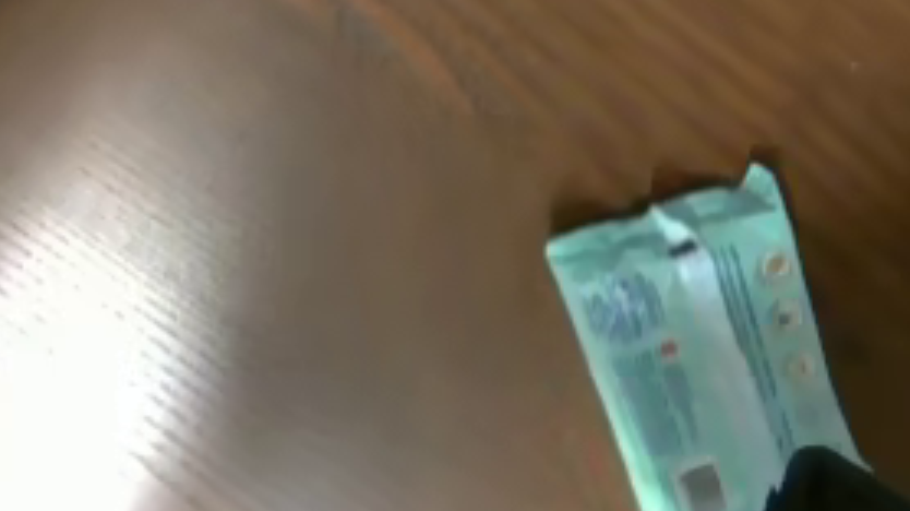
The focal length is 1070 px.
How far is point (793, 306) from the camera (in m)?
0.37
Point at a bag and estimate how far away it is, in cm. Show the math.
Position in the image: (692, 355)
Endpoints: (599, 399), (817, 326)
Size in pixels = √((817 − 599)² + (399 − 326)²) = 230 px
True size ≈ 8.1 cm
Depth = focal length × true size / size in pixels = 1070 × 8.1 / 230 = 37.7 cm
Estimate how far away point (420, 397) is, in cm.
39.2
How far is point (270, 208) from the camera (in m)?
0.38
